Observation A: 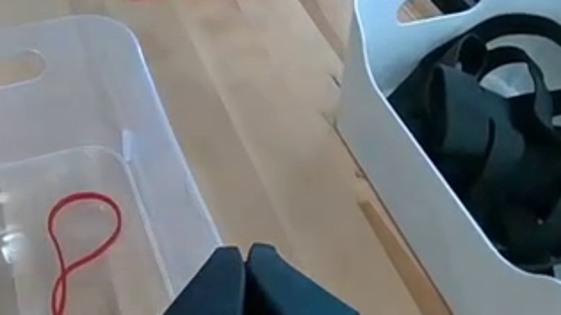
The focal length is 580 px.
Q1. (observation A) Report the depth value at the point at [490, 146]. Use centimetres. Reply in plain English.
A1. The point at [490, 146] appears at a camera distance of 28.3 centimeters.

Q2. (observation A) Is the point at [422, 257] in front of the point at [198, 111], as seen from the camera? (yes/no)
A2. yes

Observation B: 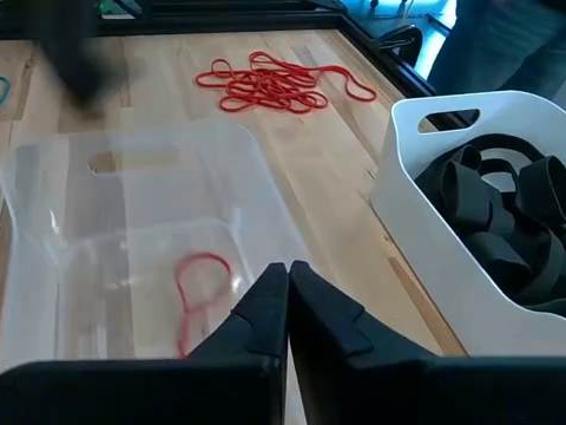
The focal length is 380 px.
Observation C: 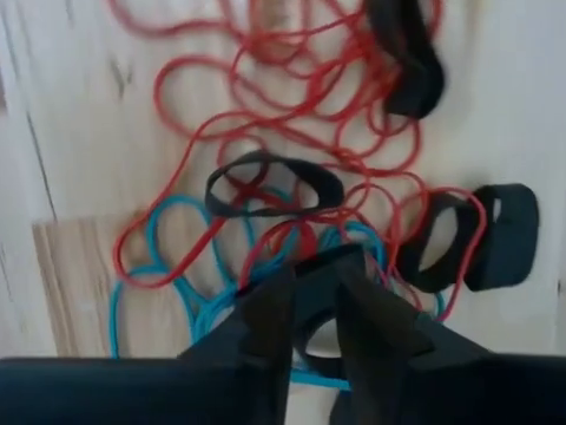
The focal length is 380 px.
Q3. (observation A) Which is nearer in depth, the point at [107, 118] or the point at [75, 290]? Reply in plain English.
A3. Depth-wise, of the point at [107, 118] and the point at [75, 290], the nearer is the point at [75, 290].

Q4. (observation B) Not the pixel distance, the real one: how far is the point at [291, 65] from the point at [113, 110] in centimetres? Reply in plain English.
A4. The actual distance between the point at [291, 65] and the point at [113, 110] is close to 22.2 centimeters.

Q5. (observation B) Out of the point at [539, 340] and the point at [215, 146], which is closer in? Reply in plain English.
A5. When the point at [539, 340] and the point at [215, 146] are compared by distance to the camera, the closer is the point at [539, 340].

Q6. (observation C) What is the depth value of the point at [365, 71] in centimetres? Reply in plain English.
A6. The camera is separated from the point at [365, 71] by 16.5 centimeters.

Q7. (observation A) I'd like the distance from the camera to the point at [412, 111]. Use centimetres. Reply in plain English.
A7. The point at [412, 111] lies at roughly 32.0 centimeters from the camera.

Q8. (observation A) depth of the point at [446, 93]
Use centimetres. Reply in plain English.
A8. Relative to the camera, the point at [446, 93] sits at a depth of 29.2 centimeters.

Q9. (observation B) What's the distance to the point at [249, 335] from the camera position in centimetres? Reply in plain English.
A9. The point at [249, 335] is at a depth of 6.3 centimeters.

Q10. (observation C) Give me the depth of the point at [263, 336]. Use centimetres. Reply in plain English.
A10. The range from the camera to the point at [263, 336] is 6.4 centimeters.

